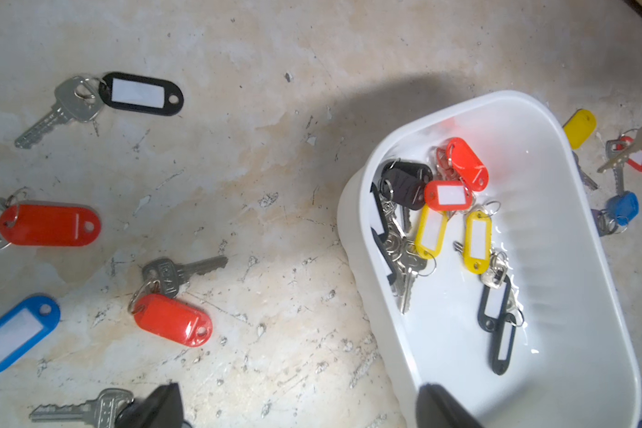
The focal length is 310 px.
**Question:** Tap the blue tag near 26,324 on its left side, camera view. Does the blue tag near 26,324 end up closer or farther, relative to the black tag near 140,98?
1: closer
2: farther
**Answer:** 1

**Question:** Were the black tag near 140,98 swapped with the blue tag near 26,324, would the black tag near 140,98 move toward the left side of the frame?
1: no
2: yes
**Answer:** 2

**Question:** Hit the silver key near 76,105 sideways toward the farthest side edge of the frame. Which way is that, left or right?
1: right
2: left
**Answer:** 1

